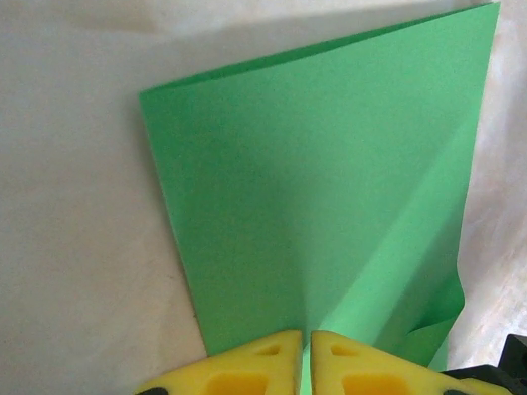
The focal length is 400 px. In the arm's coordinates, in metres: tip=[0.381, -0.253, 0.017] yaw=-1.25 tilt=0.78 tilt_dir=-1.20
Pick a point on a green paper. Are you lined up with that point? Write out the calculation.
Green paper: pixel (313, 164)
Going straight down, the gripper lands at: (298, 345)
Offset right in the image ≈ 0.002 m
Offset up in the image ≈ 0.046 m
Image right, in the arm's axes = (cos(yaw), sin(yaw)) = (cos(-1.25), sin(-1.25)) = (0.315, -0.949)
Image up, in the arm's axes = (-sin(yaw), cos(yaw)) = (0.949, 0.315)
Move = offset right · image right + offset up · image up = 0.002 · (0.315, -0.949) + 0.046 · (0.949, 0.315) = (0.044, 0.013) m
Target = tip + move = (0.381, -0.253) + (0.044, 0.013) = (0.425, -0.240) m
Length of the move = √(0.044² + 0.013²) = 0.046 m
Lined up (within 0.02 m)? 0.046 ≥ 0.02, so no
